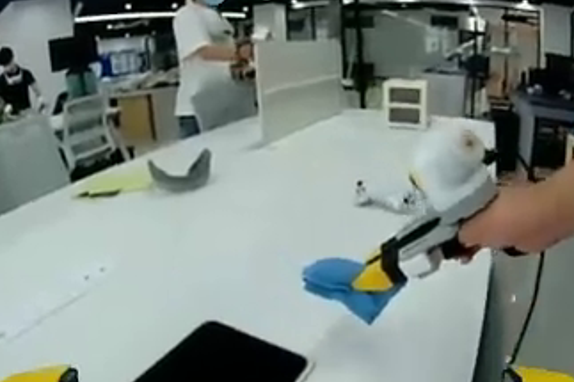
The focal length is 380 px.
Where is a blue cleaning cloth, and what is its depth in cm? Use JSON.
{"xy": [327, 278], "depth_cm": 40.4}
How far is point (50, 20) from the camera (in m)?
4.708
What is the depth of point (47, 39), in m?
4.743
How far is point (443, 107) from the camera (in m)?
4.483
